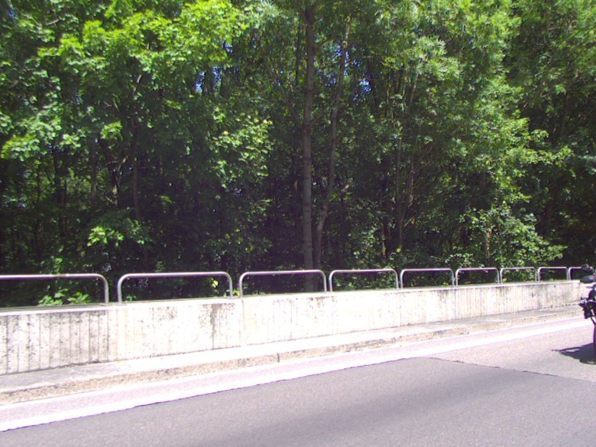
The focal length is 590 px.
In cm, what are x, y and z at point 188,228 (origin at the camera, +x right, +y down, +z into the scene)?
(-274, 13, 1459)

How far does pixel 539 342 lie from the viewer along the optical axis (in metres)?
10.5

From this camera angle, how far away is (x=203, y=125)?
44.2ft

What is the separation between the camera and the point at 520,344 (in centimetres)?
1024

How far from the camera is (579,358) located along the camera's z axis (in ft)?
29.0

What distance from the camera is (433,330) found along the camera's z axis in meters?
11.3

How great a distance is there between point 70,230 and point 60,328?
6.61 metres

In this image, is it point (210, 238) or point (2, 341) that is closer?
point (2, 341)

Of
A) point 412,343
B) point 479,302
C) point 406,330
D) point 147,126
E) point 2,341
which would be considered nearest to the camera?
point 2,341

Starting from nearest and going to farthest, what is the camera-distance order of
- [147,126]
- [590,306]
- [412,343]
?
[590,306] < [412,343] < [147,126]

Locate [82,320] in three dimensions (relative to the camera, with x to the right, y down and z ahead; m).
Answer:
(-2.67, 1.16, 7.16)

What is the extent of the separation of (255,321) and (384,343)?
2408 millimetres

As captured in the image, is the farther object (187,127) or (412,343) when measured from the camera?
(187,127)

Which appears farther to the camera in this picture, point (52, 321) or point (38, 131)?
point (38, 131)

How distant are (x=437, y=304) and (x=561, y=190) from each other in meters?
19.1

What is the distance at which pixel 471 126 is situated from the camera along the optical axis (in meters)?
17.7

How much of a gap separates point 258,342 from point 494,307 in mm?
7466

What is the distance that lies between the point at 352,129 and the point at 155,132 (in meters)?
11.8

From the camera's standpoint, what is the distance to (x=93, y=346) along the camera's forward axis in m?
7.25

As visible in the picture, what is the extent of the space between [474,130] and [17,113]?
43.6ft

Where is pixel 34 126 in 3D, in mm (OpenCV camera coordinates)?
(-4461, -1574, 9882)

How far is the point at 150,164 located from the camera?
42.1 ft

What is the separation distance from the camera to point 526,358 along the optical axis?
887 centimetres
